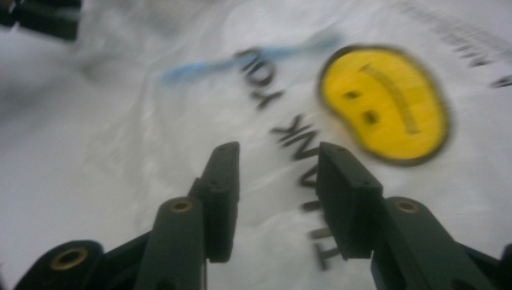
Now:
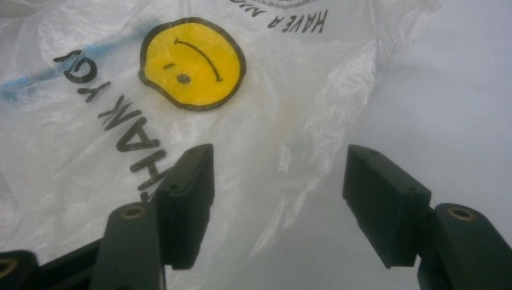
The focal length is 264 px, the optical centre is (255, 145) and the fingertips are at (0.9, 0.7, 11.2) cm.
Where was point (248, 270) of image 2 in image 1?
out of view
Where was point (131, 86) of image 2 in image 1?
[309, 106]
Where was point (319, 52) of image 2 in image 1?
out of view
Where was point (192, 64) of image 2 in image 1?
[382, 103]
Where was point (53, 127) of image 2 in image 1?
[223, 129]
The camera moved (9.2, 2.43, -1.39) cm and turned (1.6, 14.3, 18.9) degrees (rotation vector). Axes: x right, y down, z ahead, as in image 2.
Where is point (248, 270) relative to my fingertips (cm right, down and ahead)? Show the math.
Match in image 1: out of view, so can't triangulate
Estimated depth ≈ 14.9 cm
Right of the camera = (x - centre x) * depth / focal length = (248 - 255) * 14.9 / 264 = -0.4 cm
Down from the camera = (y - centre y) * depth / focal length = (270 - 145) * 14.9 / 264 = 7.1 cm
Offset = (right, down, depth) - fingertips = (-0.4, 7.1, 14.9) - (0.9, 0.7, 11.2) = (-1.3, 6.4, 3.7) cm
Is that point where the fingertips would close? no
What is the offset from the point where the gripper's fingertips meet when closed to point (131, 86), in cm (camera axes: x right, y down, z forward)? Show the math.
Match in image 1: (309, 106)
Lens distortion: small
Corrected for the turn = (309, 106) rotated by (-1.6, -14.3, -18.9) degrees = (229, 109)
Parallax in x = 229 - 131 = 98 px
Pixels from centre = 229 - 255 = -26 px
Depth = (focal length * move right - pixels from centre * move ahead) / parallax = (264 * 9.2 - (-26) * (-1.39)) / 98 = (2428.8 - 36.14) / 98 = 2392.66 / 98 = 24.4 cm
Right of the camera = (x - centre x) * depth / focal length = (131 - 255) * 24.4 / 264 = -11.5 cm
Down from the camera = (y - centre y) * depth / focal length = (86 - 145) * 24.4 / 264 = -5.5 cm
Offset = (right, down, depth) - fingertips = (-11.5, -5.5, 24.4) - (0.9, 0.7, 11.2) = (-12.4, -6.2, 13.2) cm
Is that point where the fingertips would close? no
